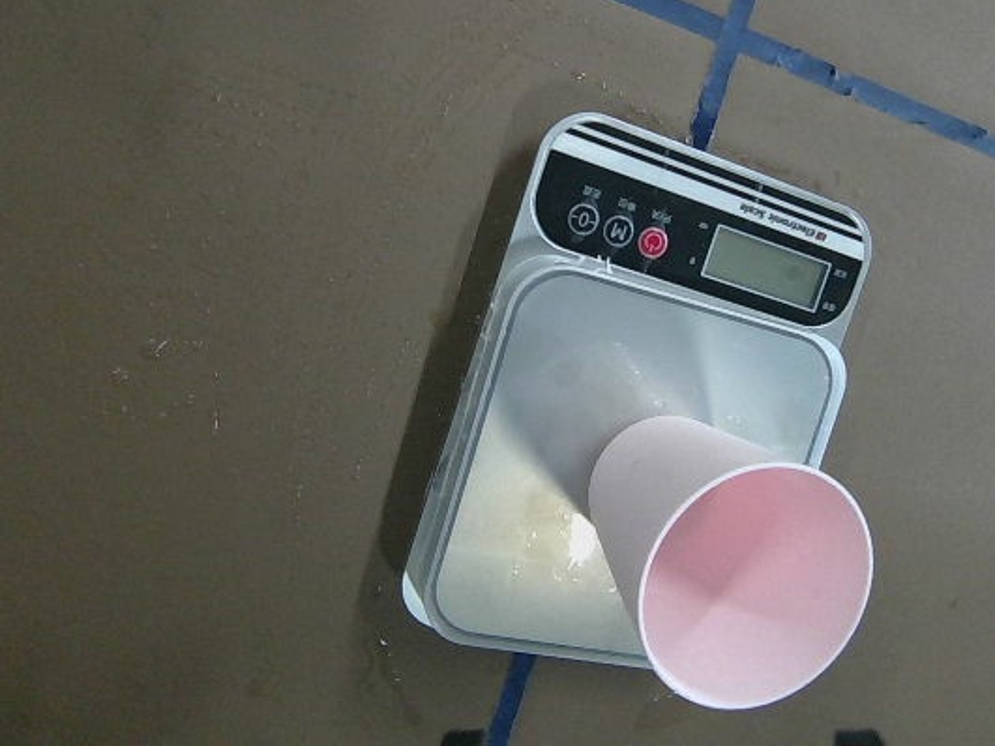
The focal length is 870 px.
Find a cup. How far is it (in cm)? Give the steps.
Pixel: (739, 557)
Edges: (687, 419), (796, 690)
Size in the image = √((796 − 687)² + (690 − 419)²) = 292 px
True size ≈ 9.6 cm
Distance = focal length × true size ÷ size in the image = 870 × 9.6 ÷ 292 = 28.6 cm
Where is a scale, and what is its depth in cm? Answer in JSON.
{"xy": [677, 282], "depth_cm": 34.3}
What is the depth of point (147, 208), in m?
0.303
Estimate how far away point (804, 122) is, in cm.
36.8
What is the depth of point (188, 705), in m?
0.337
